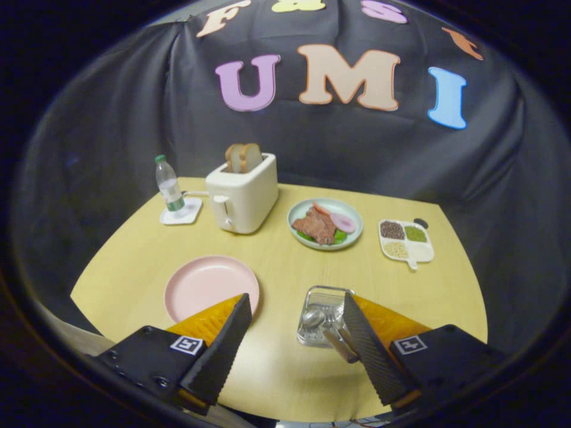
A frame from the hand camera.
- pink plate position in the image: (204,284)
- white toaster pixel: (242,193)
